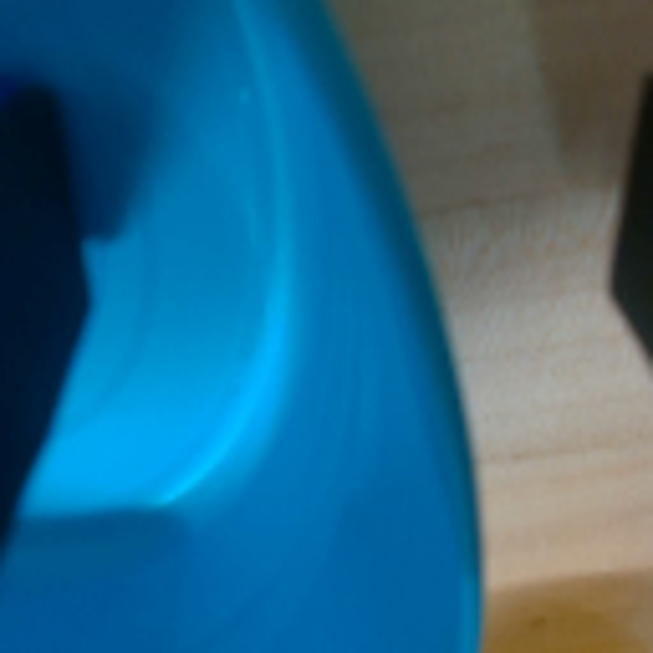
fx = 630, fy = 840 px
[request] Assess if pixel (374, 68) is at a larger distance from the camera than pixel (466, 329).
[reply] nope
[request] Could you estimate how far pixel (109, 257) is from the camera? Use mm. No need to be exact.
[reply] 88mm
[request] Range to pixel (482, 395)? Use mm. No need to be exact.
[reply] 104mm
